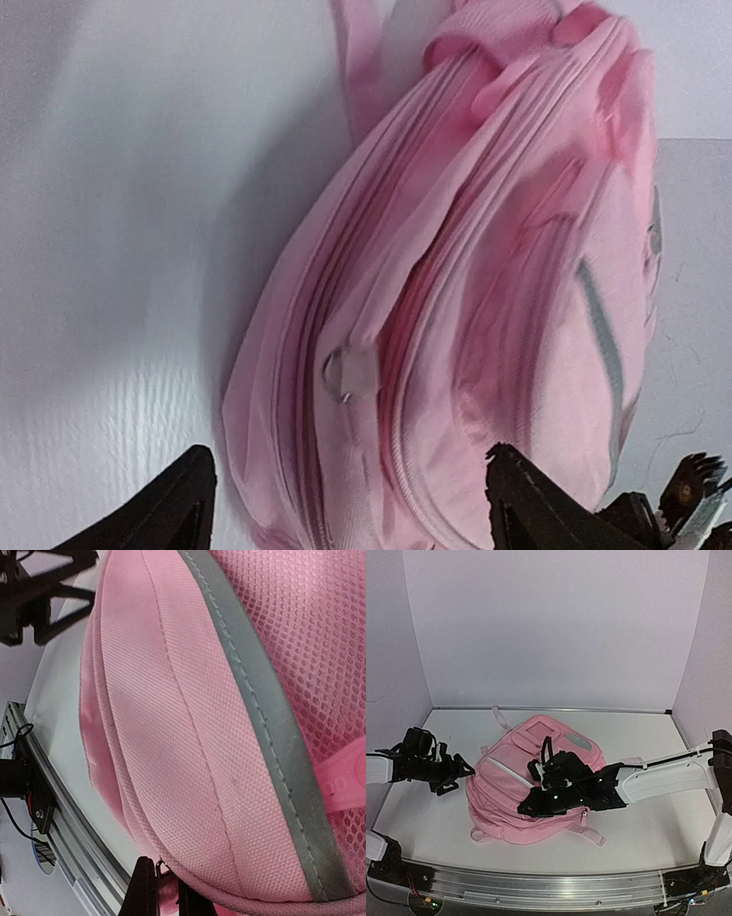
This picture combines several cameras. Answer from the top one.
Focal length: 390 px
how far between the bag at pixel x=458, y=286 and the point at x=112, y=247 4.8 inches
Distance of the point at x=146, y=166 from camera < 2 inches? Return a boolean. false
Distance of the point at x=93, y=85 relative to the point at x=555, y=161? 7.2 inches
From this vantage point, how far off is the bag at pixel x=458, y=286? 5.0 inches
